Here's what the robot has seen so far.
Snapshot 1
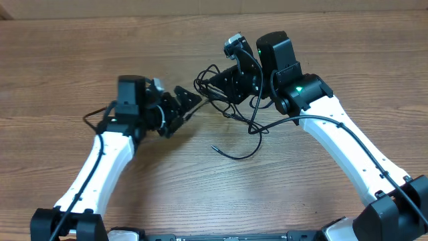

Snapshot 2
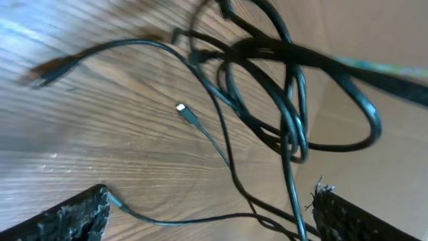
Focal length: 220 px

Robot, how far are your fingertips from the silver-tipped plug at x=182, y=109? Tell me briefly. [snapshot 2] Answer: My estimate: 0.184 m.
